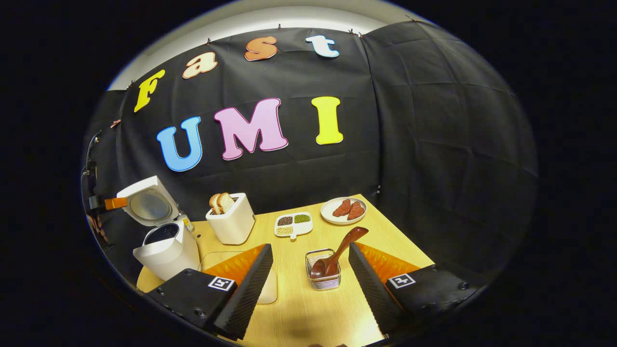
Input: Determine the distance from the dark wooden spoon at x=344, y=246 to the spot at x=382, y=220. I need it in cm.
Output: roughly 32.4cm
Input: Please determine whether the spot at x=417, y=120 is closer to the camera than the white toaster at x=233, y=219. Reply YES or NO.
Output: NO
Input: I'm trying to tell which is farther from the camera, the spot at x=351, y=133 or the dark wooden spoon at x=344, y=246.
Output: the spot at x=351, y=133
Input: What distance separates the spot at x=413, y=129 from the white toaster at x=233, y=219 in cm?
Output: roughly 103.4cm
